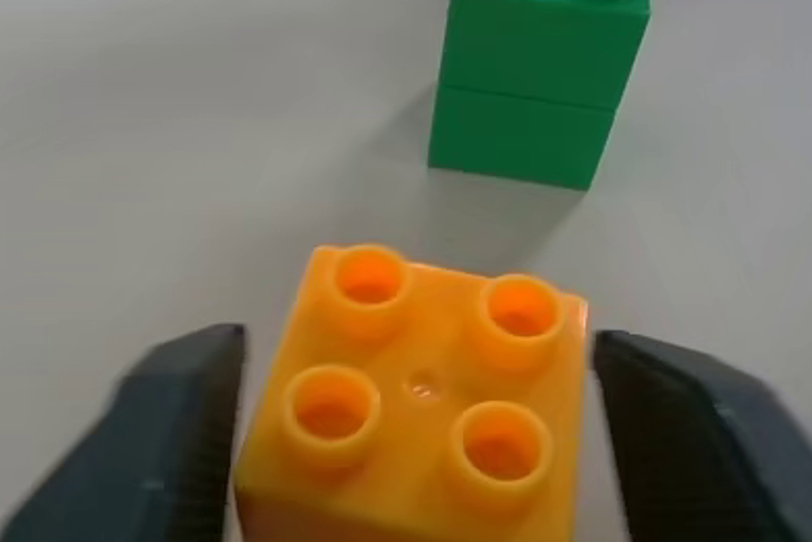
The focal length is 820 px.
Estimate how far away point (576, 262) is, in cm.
14.0
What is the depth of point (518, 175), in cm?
15.4
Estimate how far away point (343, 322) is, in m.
0.091
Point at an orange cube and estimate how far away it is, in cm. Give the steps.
Location: (414, 451)
Edge pixels: (257, 412), (575, 491)
Size in the image = √((575 − 257)² + (491 − 412)²) = 328 px
Real size ≈ 3.3 cm
Distance from the camera = focal length × real size ÷ size in the image = 820 × 3.3 ÷ 328 = 8.2 cm
